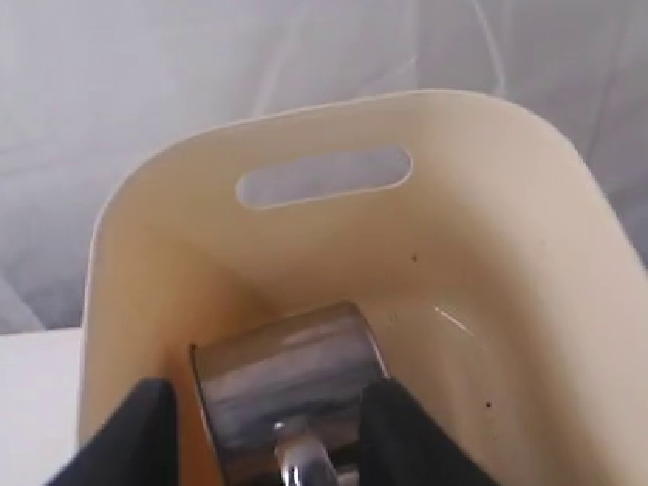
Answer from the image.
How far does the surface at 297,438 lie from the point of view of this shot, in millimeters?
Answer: 292 mm.
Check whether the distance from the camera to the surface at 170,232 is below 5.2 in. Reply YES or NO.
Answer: NO.
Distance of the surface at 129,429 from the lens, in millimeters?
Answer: 103 mm.
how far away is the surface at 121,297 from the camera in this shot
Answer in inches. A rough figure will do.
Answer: 11 in.
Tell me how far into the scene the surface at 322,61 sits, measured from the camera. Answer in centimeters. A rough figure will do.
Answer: 37 cm.
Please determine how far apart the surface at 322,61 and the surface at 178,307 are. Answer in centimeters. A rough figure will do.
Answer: 14 cm.
